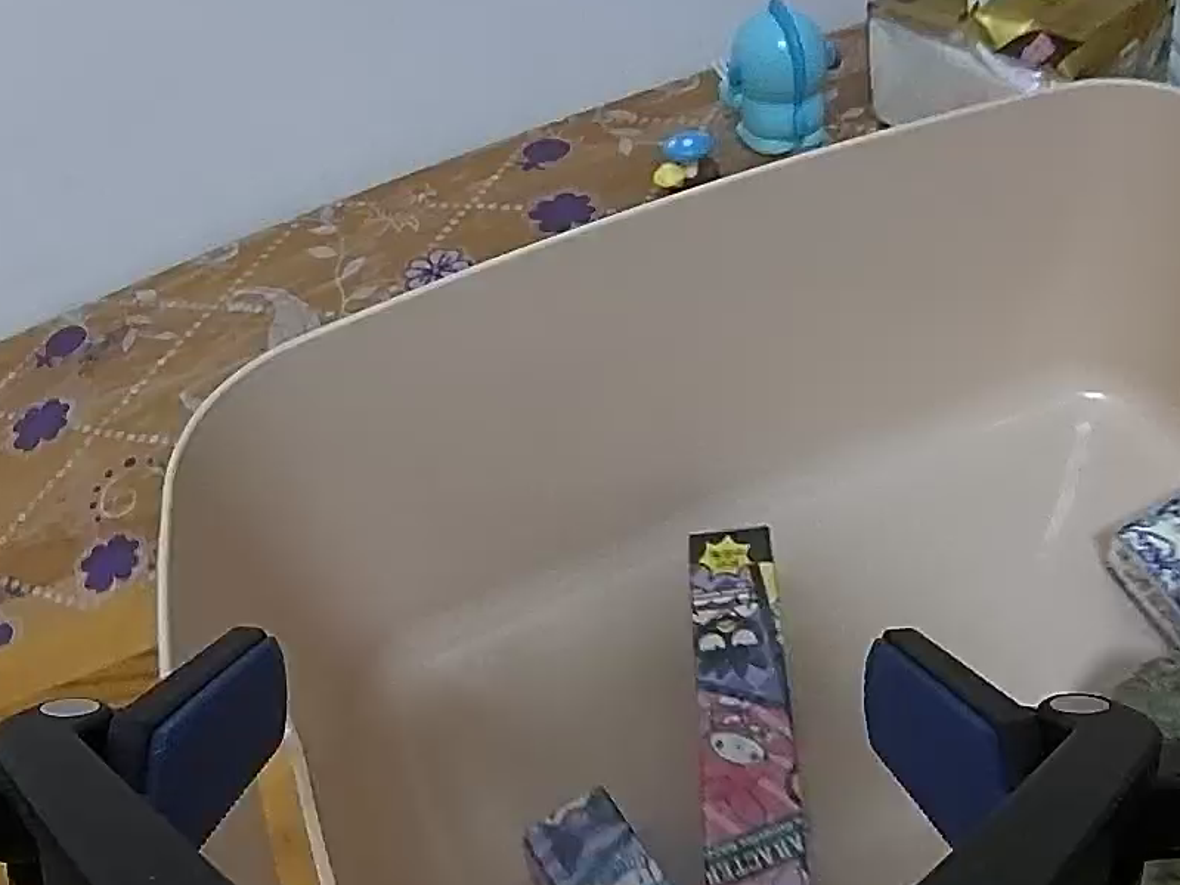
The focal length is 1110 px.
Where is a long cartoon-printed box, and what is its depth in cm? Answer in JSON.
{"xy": [752, 732], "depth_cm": 26.2}
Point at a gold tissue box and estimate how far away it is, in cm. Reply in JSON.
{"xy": [1025, 37], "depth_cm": 42.9}
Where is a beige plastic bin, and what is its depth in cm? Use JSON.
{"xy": [582, 362], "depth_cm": 28.8}
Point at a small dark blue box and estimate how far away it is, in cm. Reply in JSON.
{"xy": [604, 872], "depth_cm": 24.2}
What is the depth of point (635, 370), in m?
0.294
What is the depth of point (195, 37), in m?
0.459
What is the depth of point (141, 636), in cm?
34.9
